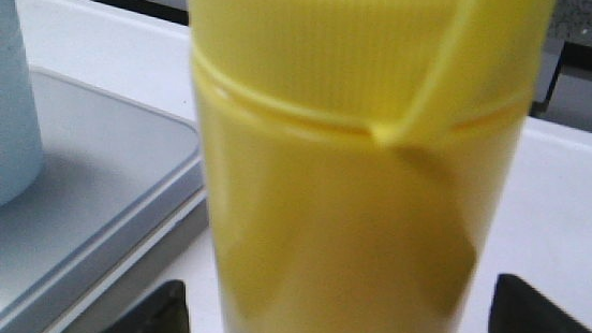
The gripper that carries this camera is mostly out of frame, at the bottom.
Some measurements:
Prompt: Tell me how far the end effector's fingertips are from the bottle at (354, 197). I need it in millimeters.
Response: 42 mm

